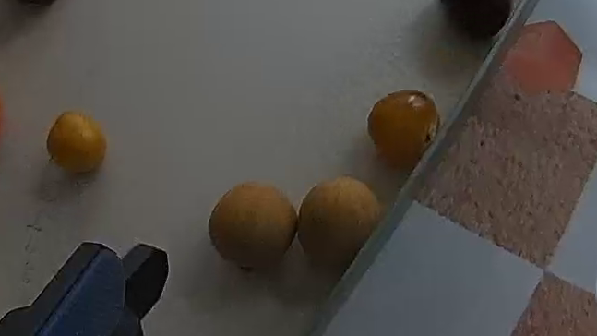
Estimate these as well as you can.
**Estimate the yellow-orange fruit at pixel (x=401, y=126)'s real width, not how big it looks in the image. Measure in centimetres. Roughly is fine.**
2 cm

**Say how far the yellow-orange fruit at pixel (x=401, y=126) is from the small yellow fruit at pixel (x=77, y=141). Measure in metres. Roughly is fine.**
0.11 m

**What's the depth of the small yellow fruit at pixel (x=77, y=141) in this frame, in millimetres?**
183 mm

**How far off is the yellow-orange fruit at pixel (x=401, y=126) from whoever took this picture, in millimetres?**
177 mm

